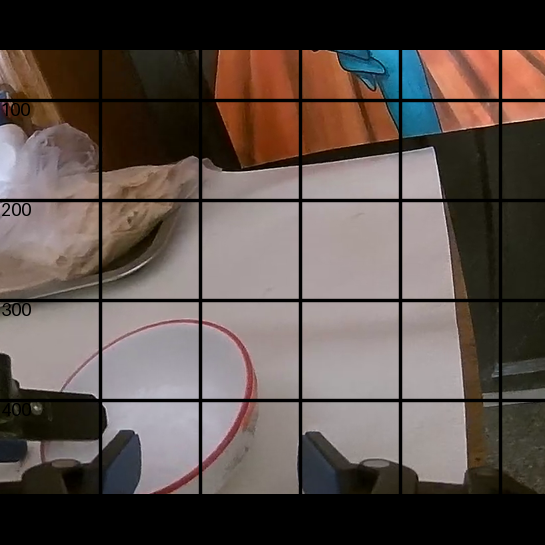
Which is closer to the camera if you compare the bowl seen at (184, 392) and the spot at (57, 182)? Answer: bowl seen at (184, 392)
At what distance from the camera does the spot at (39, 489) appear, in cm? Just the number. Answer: 7.4
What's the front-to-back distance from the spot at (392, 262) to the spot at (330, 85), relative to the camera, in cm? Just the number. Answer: 39.3
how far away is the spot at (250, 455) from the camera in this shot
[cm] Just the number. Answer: 18.6
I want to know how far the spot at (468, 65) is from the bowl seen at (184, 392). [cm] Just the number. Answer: 62.8
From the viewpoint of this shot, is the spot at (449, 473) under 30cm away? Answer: yes
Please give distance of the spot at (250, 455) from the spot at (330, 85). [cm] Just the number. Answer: 59.4
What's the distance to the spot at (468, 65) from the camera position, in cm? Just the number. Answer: 61.2
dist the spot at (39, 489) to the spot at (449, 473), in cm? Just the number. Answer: 13.2
